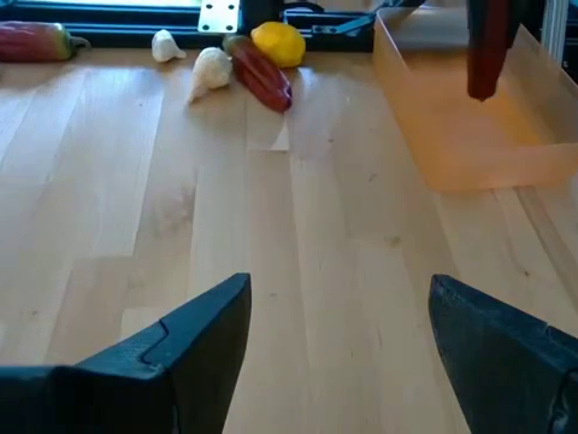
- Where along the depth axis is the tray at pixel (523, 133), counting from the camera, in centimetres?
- 45.3 centimetres
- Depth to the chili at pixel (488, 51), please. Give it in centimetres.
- 33.9 centimetres
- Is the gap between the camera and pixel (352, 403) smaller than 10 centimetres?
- Nope
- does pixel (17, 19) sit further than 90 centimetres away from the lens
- Nope
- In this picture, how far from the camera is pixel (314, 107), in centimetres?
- 45.9 centimetres
